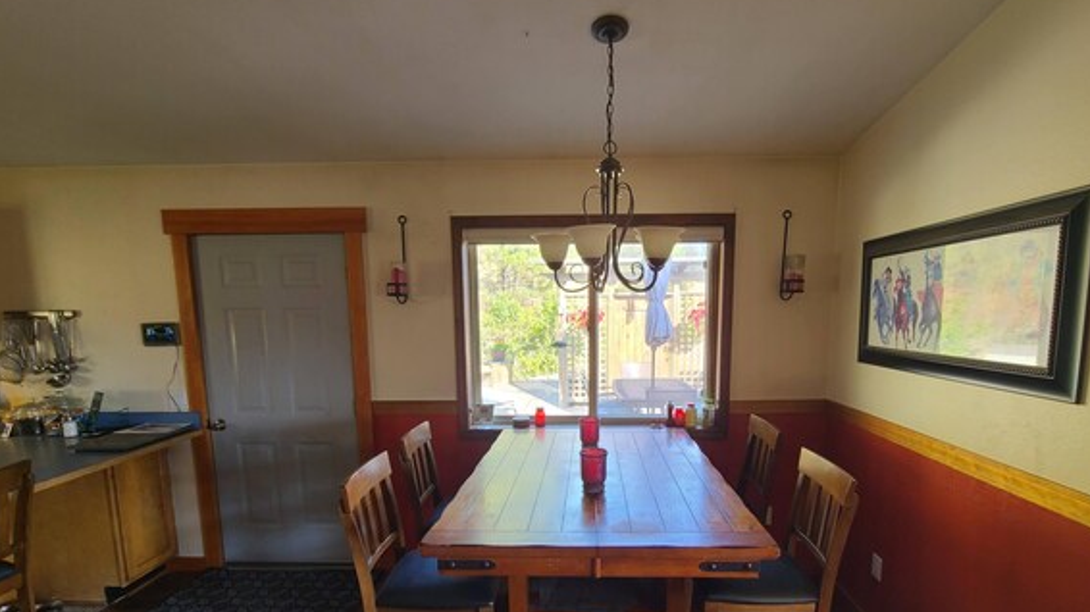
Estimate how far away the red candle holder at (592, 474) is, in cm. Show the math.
Edges: (594, 447), (594, 496)
Actual size ≈ 18.3 cm
Apparent size = 496 − 447 = 49 px
Focal length ≈ 480 px
Depth = focal length × actual size ÷ apparent size = 480 × 18.3 ÷ 49 = 179.3 cm
